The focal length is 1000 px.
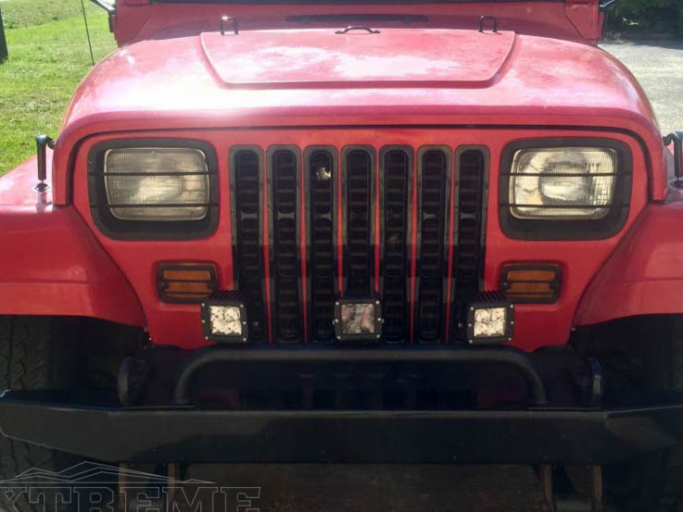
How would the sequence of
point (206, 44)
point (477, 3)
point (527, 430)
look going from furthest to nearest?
1. point (477, 3)
2. point (206, 44)
3. point (527, 430)

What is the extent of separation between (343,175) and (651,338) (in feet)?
3.48

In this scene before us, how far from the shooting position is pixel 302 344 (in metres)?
2.65

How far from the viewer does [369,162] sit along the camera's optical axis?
2.56m

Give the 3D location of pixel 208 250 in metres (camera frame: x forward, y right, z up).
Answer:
(2.64, -0.35, 0.01)

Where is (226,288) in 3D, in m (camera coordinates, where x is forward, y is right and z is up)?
(2.69, -0.31, -0.09)

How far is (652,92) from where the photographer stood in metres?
12.5

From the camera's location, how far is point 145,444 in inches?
100

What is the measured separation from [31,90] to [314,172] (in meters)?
10.3

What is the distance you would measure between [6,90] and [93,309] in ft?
33.2

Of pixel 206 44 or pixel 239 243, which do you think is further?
pixel 206 44

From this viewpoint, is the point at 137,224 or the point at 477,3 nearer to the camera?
the point at 137,224

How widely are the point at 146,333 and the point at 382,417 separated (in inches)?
34.9

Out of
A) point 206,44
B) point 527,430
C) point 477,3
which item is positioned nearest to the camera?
point 527,430

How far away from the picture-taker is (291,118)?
8.24 feet

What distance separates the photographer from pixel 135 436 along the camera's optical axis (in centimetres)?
254

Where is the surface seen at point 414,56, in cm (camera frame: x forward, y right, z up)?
(294, 22, 59)

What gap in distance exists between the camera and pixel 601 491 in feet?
9.74

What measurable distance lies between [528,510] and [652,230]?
46.3 inches

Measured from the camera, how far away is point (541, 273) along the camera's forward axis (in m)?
2.69

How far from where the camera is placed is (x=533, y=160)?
8.48 ft

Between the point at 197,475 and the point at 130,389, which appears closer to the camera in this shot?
the point at 130,389

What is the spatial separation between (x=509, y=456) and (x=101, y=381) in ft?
4.32
